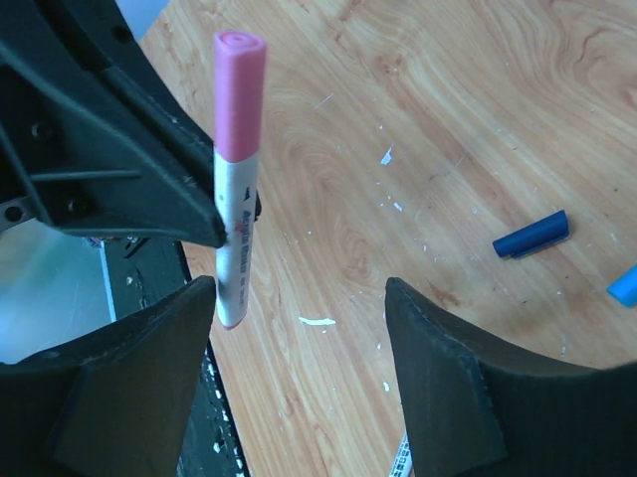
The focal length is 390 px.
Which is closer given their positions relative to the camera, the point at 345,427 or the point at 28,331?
the point at 345,427

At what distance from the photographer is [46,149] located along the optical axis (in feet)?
0.460

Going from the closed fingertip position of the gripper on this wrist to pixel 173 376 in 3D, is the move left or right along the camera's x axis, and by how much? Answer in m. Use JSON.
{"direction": "left", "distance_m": 0.031}

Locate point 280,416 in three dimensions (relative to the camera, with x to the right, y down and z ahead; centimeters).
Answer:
(-2.7, 14.0, 29.7)

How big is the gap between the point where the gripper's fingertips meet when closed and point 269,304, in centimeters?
18.8

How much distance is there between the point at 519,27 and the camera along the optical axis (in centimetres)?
26.5

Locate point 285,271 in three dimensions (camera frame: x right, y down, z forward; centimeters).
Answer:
(-2.6, 3.0, 32.9)

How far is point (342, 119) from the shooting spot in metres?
0.334

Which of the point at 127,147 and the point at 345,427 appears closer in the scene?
the point at 127,147

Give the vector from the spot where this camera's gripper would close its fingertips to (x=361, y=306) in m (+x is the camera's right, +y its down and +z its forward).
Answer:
(0.040, 0.032, 0.132)

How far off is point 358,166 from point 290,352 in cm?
15.8

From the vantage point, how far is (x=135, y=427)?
3.21 inches

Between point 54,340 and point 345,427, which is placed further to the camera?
point 54,340

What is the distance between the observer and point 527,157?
0.795 feet

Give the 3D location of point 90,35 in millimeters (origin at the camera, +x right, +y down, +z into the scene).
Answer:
(-76, -68, 129)

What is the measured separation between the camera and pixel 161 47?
0.558 m

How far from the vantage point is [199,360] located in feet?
0.412

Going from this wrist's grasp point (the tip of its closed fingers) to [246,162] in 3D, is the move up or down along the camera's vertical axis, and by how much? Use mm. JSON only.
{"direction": "up", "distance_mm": 40}

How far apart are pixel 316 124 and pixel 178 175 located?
246 mm

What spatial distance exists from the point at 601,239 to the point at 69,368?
0.247 m

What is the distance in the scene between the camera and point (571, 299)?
0.211 meters

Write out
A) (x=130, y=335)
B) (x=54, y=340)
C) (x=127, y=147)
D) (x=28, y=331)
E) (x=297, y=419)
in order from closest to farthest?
(x=130, y=335) < (x=127, y=147) < (x=297, y=419) < (x=54, y=340) < (x=28, y=331)

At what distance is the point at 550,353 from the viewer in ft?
0.691

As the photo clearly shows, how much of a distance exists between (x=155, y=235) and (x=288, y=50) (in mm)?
323

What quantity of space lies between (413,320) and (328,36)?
1.125 feet

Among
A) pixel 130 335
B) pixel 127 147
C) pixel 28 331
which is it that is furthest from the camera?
pixel 28 331

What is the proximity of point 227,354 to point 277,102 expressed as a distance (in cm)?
24.6
